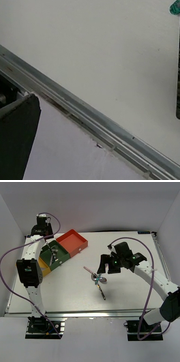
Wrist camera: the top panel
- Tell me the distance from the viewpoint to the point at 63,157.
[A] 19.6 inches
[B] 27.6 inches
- [A] 19.6 inches
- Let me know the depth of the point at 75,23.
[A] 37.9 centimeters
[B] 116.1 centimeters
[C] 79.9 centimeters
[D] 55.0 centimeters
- [A] 37.9 centimeters
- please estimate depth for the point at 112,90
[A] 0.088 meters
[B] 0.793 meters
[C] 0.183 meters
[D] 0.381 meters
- [D] 0.381 meters
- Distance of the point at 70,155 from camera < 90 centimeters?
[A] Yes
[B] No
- [A] Yes
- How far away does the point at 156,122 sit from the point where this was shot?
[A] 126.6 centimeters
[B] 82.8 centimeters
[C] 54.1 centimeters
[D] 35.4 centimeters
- [D] 35.4 centimeters
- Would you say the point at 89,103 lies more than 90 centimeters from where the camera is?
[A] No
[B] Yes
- [A] No
